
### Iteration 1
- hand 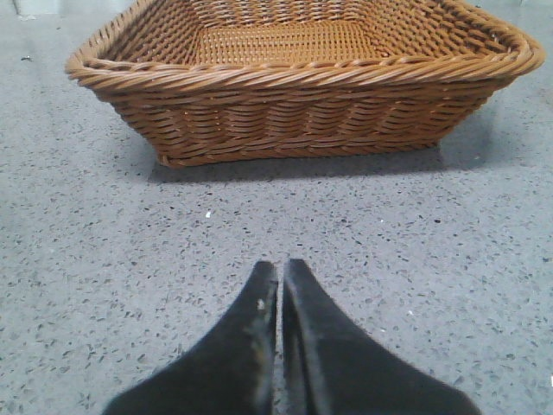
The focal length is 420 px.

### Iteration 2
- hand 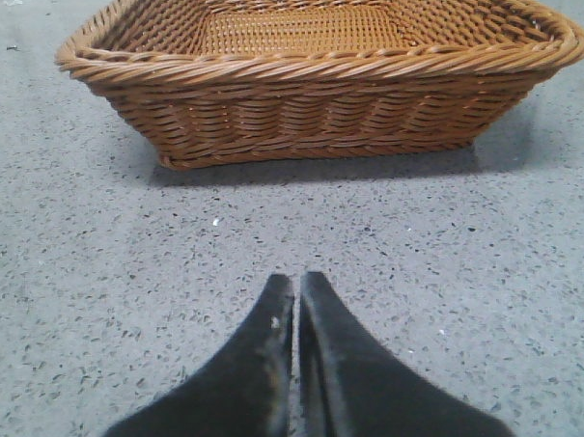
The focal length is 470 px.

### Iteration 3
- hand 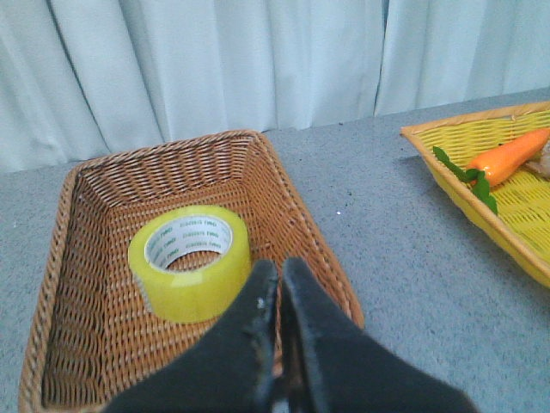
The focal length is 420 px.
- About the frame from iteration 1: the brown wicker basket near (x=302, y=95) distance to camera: 208 mm
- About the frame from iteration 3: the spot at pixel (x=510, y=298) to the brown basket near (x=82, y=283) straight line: 398 mm
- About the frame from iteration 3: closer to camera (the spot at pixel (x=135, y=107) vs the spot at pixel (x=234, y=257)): the spot at pixel (x=234, y=257)
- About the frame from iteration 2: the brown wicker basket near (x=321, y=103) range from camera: 216 mm
